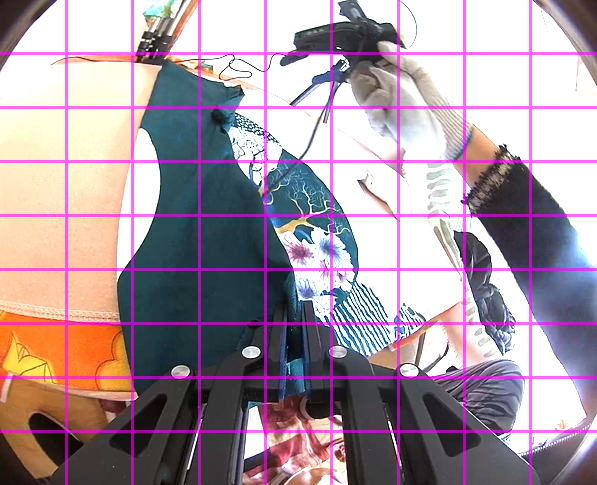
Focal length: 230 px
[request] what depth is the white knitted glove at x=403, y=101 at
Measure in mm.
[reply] 174
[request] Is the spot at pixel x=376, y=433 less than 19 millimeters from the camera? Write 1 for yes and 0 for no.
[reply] 0
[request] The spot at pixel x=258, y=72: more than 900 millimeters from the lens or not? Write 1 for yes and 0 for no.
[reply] 0
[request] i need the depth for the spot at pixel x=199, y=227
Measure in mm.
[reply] 160
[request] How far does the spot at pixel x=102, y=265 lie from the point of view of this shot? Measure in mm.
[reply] 106
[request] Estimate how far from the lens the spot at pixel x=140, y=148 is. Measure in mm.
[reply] 161
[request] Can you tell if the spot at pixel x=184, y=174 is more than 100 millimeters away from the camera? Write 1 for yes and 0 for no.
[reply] 1
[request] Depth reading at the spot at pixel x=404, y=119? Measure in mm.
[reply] 185
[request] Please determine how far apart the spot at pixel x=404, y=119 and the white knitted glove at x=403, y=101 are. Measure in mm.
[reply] 20
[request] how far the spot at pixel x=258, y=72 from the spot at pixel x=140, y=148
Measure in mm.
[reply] 497
